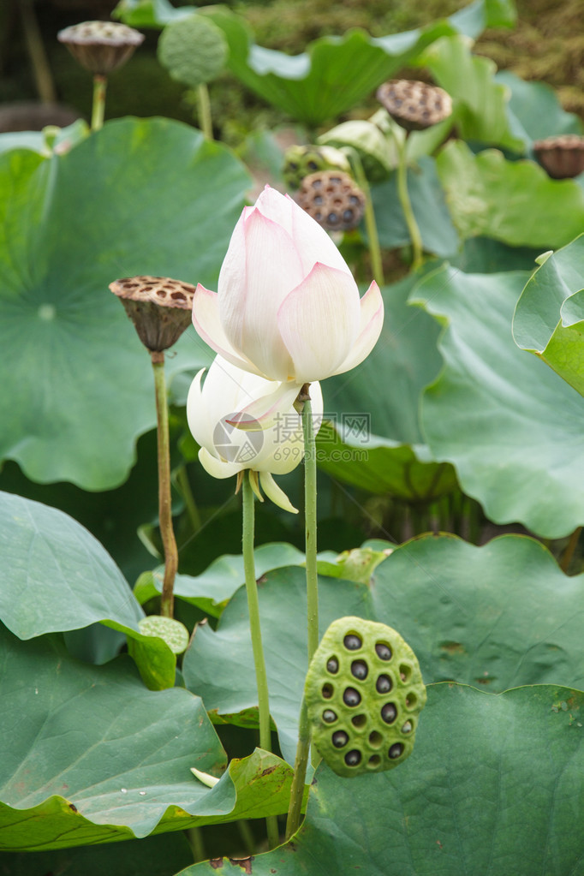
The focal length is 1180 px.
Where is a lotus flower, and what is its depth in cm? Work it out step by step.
Location: (285, 303)
Edges: (256, 201), (312, 382)
Span in the image = √((312 − 256)² + (382 − 201)²) = 189 px
Real span ≈ 12.3 cm
Distance from the camera = focal length × real span ÷ span in the image = 1180 × 12.3 ÷ 189 = 76.8 cm
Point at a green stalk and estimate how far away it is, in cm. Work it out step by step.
Location: (256, 634)
Edges: (245, 471), (274, 847)
Span in the image = √((274 − 245)² + (847 − 471)²) = 377 px
Real span ≈ 30.1 cm
Distance from the camera = focal length × real span ÷ span in the image = 1180 × 30.1 ÷ 377 = 94.2 cm
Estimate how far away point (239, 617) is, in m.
1.18
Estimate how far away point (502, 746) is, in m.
0.89
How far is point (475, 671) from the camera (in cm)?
107.3
